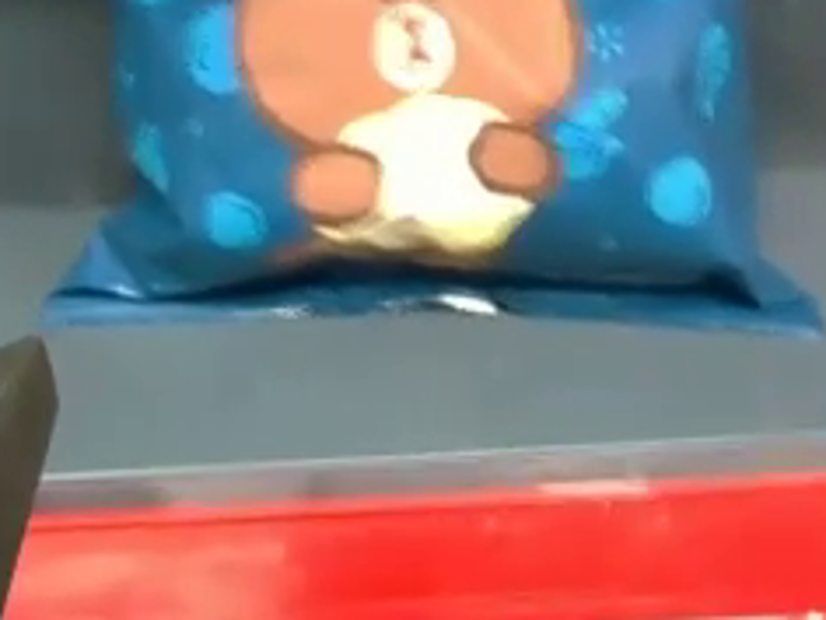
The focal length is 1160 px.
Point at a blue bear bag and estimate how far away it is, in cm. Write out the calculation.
Location: (435, 82)
Endpoints: (116, 53), (742, 59)
Apparent span = √((742 − 116)² + (59 − 53)²) = 626 px
Physical span ≈ 15.5 cm
Distance from the camera = focal length × physical span ÷ apparent span = 1160 × 15.5 ÷ 626 = 28.7 cm
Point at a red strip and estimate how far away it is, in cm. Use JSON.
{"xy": [348, 576], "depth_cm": 26.9}
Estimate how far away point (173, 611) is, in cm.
26.9
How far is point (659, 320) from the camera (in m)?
0.303
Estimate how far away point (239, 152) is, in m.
0.273
